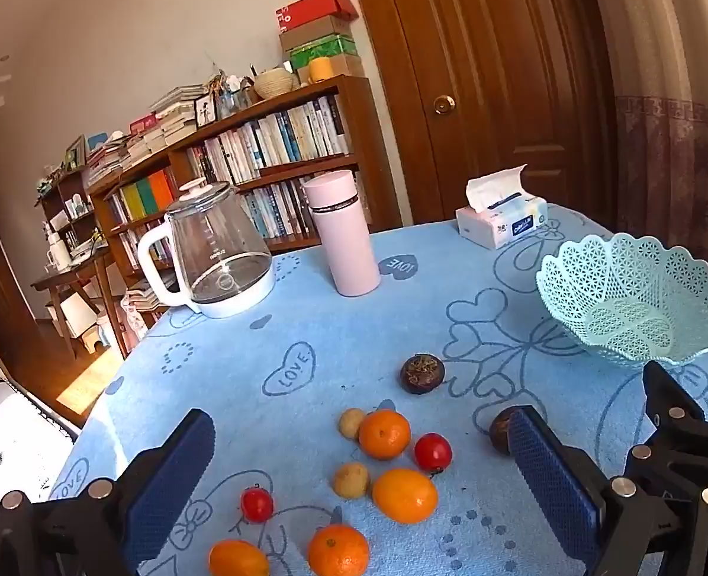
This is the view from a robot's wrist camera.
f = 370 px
> How far is it from the fruits near (x=386, y=434) over to the point at (x=112, y=62) (cm)? Return JSON.
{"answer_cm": 229}
> Compute the norm of the vector from the point at (x=116, y=210) to the point at (x=485, y=85). Use cm. Return JSON.
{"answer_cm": 197}
> Camera-to-point at (x=247, y=192) range (cm)? Return JSON.
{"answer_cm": 138}
> Which is nearer to the camera, would you say: the point at (x=112, y=62) or the fruits near (x=386, y=434)? Return JSON.
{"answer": "fruits near (x=386, y=434)"}
> Please give distance of the point at (x=456, y=198) from the point at (x=412, y=26). Use cm. Return JSON.
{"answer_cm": 66}
> Give the depth of the point at (x=412, y=26) relative to the camera. Use cm. Return JSON.
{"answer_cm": 101}
> what depth is the point at (x=257, y=63) at
Use cm. Return JSON.
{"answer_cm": 120}
> I need to know if the point at (x=485, y=85) is closer than 260 cm to the camera. Return JSON.
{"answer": true}
